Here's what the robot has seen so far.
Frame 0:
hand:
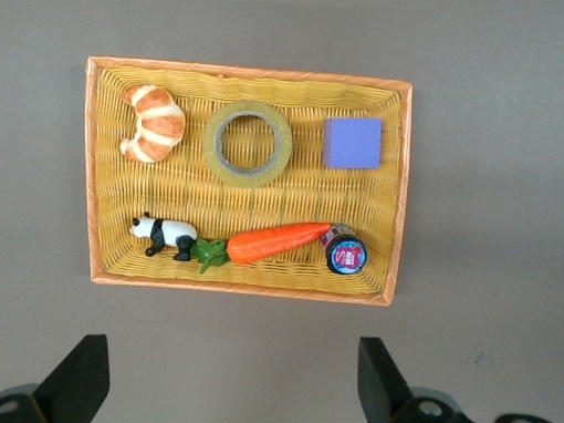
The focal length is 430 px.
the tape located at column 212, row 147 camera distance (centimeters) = 53.0
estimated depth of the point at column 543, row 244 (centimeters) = 62.6
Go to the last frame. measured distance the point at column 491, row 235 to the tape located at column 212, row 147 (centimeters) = 41.0
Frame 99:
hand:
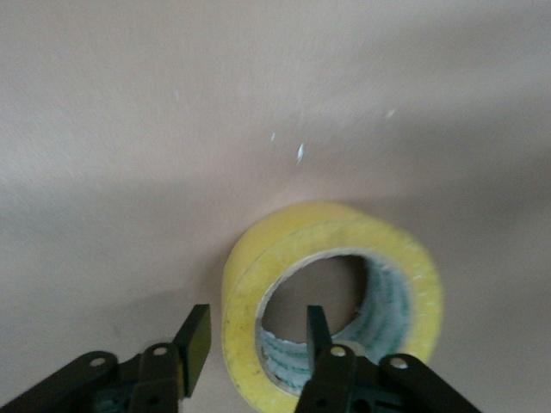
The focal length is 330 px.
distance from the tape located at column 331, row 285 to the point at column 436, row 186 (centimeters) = 8.5
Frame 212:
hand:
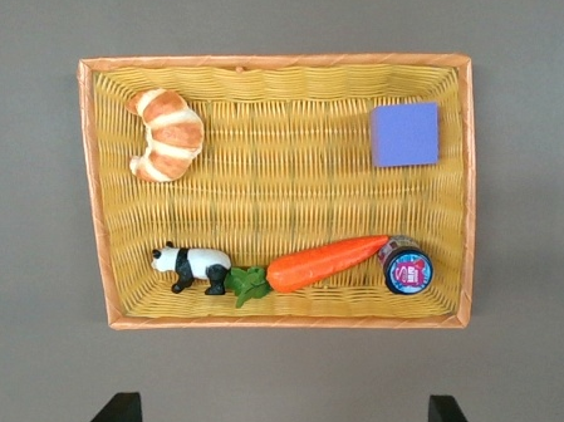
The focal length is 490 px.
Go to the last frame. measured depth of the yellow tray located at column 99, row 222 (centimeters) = 52.5
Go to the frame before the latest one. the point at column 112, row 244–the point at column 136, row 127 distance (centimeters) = 6.1
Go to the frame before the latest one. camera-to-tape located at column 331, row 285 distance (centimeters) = 19.3
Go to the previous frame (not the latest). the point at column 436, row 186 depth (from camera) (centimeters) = 19.5
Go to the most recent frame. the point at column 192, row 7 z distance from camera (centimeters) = 55.5
